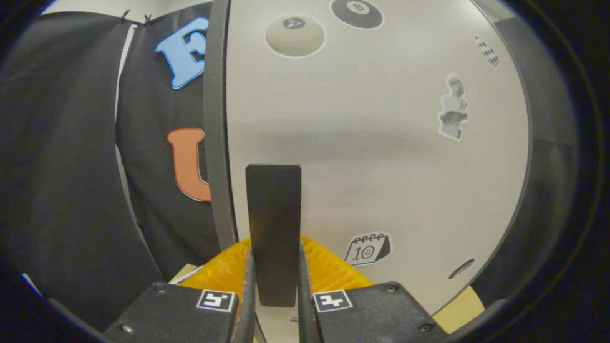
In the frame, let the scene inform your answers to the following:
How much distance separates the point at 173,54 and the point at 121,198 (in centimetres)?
79.9

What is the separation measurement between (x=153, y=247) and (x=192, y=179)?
53.6cm

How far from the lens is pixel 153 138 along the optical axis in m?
0.67

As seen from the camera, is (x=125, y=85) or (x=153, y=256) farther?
(x=153, y=256)

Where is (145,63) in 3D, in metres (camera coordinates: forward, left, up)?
(0.579, 0.737, 0.586)

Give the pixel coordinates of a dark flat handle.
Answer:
[273,212]

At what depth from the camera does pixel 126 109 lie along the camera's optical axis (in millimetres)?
598

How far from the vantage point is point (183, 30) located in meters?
0.56

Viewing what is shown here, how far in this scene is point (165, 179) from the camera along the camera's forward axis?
71.3cm

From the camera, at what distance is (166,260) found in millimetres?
787

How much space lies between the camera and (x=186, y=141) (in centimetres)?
69.5

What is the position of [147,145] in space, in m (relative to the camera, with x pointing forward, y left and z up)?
(0.673, 0.682, 0.121)

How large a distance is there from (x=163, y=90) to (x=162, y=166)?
1.283 ft

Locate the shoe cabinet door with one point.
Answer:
[368, 138]

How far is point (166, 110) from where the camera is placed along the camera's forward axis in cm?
66.3

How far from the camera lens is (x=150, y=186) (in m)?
0.71

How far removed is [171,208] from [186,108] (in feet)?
1.67
